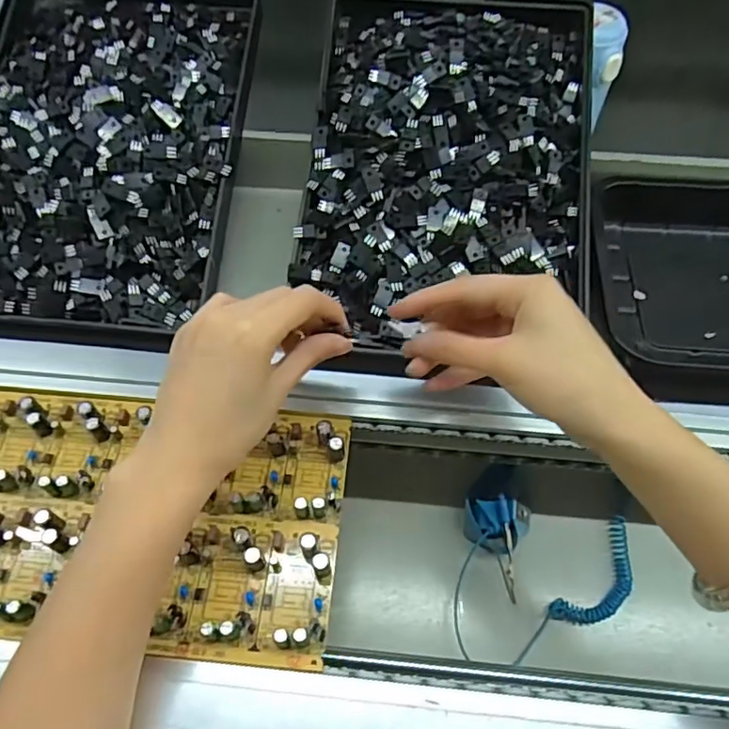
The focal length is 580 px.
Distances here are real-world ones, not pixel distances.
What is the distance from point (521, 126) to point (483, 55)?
5.5cm

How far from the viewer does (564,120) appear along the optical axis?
1.397 feet

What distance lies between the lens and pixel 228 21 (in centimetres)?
46.2

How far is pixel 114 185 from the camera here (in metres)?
0.39

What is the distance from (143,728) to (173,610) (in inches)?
2.20

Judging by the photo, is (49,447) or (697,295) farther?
(697,295)

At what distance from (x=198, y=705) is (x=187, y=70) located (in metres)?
0.42

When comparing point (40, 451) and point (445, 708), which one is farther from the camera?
point (40, 451)

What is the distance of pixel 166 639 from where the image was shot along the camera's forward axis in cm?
31.0

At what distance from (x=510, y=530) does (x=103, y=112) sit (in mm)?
415

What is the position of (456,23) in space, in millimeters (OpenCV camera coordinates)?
(68, -250, 433)

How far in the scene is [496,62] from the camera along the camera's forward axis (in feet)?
1.36

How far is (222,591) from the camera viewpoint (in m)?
0.32

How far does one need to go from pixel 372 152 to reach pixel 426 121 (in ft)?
0.14

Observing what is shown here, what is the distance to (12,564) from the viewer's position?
0.33 m

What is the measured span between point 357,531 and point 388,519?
0.085 feet

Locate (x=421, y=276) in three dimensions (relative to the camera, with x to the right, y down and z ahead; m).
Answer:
(0.038, -0.058, 0.380)

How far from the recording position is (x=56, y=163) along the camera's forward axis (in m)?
0.40

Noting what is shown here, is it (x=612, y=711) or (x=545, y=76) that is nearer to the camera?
(x=612, y=711)

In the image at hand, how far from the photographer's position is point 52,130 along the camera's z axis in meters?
0.40

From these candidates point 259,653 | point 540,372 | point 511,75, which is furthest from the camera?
point 511,75

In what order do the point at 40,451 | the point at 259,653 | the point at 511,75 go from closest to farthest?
the point at 259,653 < the point at 40,451 < the point at 511,75

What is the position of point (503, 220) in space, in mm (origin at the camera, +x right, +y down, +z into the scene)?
(93, -96, 389)
